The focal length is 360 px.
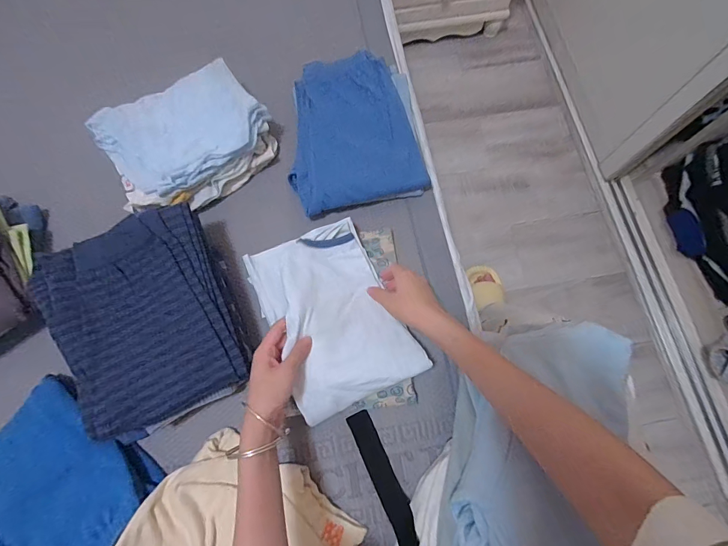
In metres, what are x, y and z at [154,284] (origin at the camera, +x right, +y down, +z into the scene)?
(-0.270, 0.015, 0.467)

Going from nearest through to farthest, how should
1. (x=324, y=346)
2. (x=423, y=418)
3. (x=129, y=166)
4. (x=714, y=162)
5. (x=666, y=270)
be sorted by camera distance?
(x=324, y=346) < (x=423, y=418) < (x=129, y=166) < (x=714, y=162) < (x=666, y=270)

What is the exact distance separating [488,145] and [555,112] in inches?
10.86

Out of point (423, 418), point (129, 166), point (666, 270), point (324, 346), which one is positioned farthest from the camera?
point (666, 270)

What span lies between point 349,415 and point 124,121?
0.578m

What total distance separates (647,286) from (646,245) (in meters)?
0.128

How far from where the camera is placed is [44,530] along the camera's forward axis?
1.496ft

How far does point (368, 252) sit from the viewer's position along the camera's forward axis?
56.6 cm

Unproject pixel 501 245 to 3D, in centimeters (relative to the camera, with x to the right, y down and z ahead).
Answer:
(41.6, -8.3, 109.9)

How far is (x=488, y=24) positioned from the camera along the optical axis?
1.265m

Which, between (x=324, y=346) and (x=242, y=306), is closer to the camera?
(x=324, y=346)

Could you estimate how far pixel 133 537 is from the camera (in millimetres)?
425

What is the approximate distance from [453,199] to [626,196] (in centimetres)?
51.9

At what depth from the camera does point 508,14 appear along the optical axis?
124.4 cm

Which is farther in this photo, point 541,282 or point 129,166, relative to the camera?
point 541,282

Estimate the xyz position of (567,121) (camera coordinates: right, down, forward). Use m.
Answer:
(0.658, -0.491, 1.174)

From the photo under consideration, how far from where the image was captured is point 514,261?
1085 millimetres

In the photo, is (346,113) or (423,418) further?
(346,113)

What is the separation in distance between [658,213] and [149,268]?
4.222 feet

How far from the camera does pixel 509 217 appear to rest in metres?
1.095

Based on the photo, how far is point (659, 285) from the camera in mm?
1024

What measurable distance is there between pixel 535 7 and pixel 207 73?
125.1 centimetres

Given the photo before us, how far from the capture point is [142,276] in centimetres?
47.0
